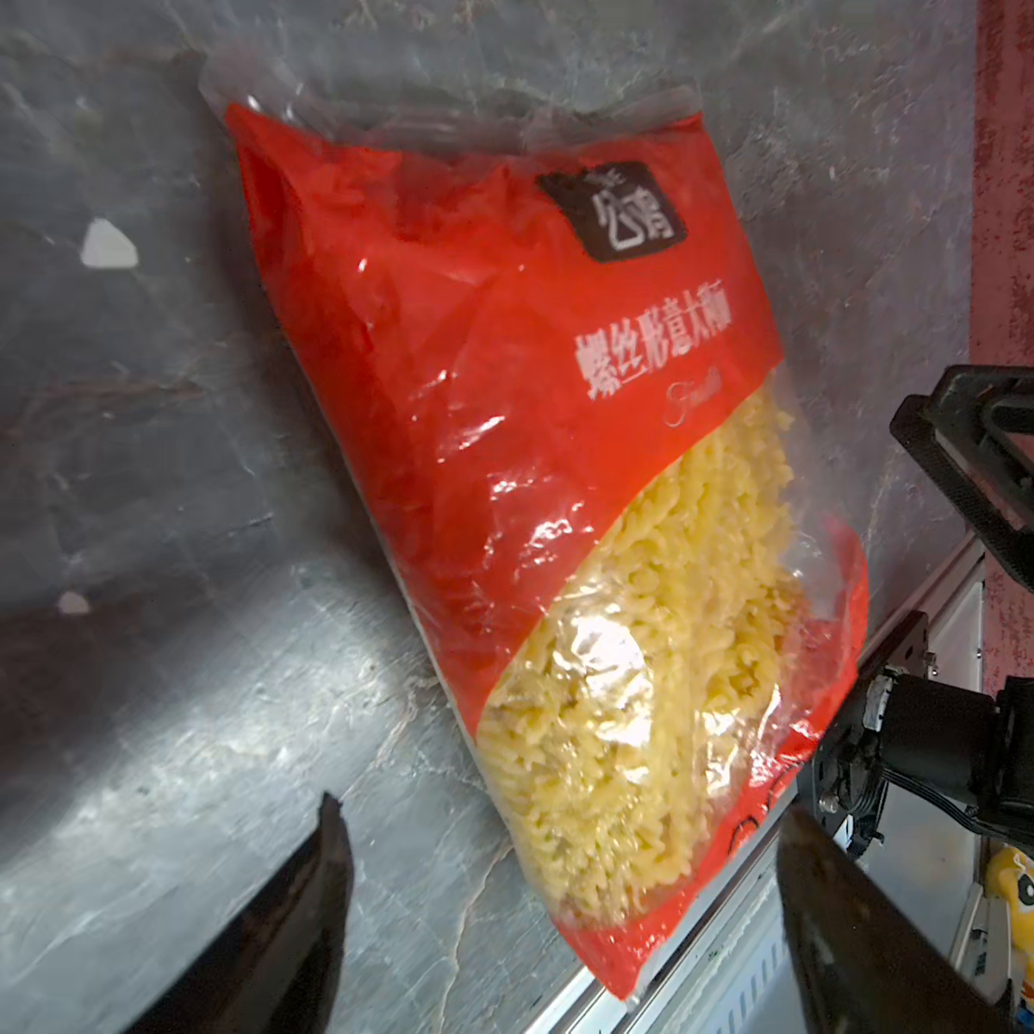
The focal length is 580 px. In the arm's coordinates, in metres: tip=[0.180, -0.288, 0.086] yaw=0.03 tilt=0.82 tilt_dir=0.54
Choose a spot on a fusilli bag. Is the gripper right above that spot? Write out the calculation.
Fusilli bag: at (511, 277)
Going straight down, the gripper lands at: (353, 703)
Error right in the picture ≈ 0.016 m
Error up in the picture ≈ 0.093 m
Picture right, in the arm's axes = (cos(yaw), sin(yaw)) = (cos(0.03), sin(0.03)) = (1.000, 0.030)
Picture up, in the arm's axes = (-sin(yaw), cos(yaw)) = (-0.030, 1.000)
Move = error right × picture right + error up × picture up = 0.016 × (1.000, 0.030) + 0.093 × (-0.030, 1.000) = (0.013, 0.093) m
Goal = tip + move = (0.180, -0.288) + (0.013, 0.093) = (0.193, -0.195) m
Length of the move = √(0.013² + 0.093²) = 0.094 m
Lined up (within 0.02 m)? 0.094 ≥ 0.02, so no
